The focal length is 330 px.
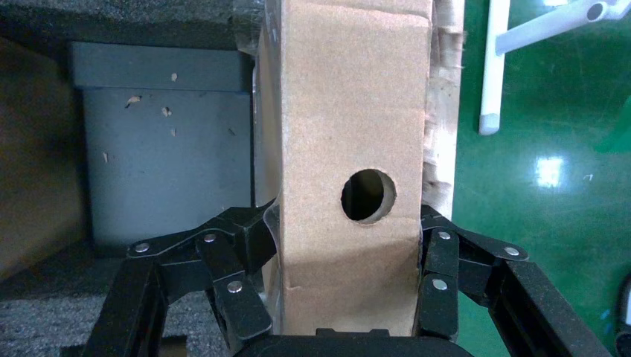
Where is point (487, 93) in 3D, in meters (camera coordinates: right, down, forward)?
(0.615, -0.321, 1.167)

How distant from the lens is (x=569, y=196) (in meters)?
1.319

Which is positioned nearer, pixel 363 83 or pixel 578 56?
pixel 363 83

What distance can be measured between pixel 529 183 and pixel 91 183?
56.27 inches

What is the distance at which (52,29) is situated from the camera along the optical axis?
263 mm

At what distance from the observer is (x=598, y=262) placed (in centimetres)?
141.2

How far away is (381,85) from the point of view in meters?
0.106

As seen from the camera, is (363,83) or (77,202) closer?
(363,83)

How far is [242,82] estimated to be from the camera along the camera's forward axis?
1.086 ft

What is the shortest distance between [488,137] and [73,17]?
1.273m

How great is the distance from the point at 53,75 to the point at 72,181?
10.5 centimetres

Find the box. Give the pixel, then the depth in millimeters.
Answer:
(346, 111), 106 millimeters

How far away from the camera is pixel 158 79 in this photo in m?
0.317

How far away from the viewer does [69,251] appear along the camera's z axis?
33.8 cm

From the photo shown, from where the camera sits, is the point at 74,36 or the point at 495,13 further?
the point at 495,13

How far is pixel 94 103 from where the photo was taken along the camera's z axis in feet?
1.060

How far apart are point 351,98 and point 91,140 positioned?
1.083 feet

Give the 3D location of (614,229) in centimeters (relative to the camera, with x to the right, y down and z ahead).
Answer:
(128.1, 20.5, 138.8)
